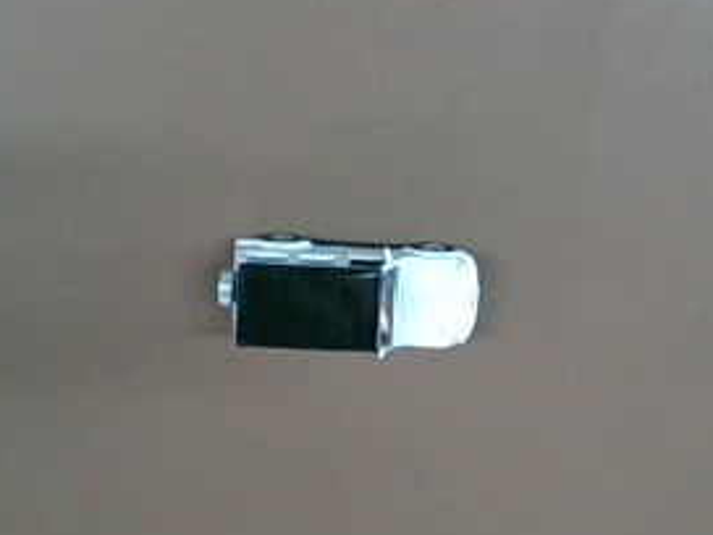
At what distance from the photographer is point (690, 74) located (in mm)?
519

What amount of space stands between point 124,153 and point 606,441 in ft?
1.01

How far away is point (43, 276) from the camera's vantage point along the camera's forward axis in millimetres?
552

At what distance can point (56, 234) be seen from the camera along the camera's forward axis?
1.793 ft

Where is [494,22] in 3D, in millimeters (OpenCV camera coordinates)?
(71, -126, 516)

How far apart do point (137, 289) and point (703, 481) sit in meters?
0.33

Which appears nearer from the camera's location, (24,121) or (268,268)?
(268,268)

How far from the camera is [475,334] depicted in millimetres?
555

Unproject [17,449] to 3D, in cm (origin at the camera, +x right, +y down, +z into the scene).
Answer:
(-18.8, 10.0, 57.5)

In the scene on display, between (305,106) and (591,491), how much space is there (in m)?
0.27

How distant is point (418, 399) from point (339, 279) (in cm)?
10.2

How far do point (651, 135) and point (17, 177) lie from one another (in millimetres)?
334

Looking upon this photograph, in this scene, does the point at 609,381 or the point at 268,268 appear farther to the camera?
the point at 609,381

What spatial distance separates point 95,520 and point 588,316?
29.8 centimetres

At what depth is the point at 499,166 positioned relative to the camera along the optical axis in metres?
0.53

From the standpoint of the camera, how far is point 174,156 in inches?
21.10

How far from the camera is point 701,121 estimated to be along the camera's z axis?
0.53 m

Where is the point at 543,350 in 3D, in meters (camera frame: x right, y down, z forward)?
(0.103, 0.045, 0.556)

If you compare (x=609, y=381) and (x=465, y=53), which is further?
(x=609, y=381)

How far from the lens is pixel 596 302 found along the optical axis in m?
0.55

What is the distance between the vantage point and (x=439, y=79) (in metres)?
0.52
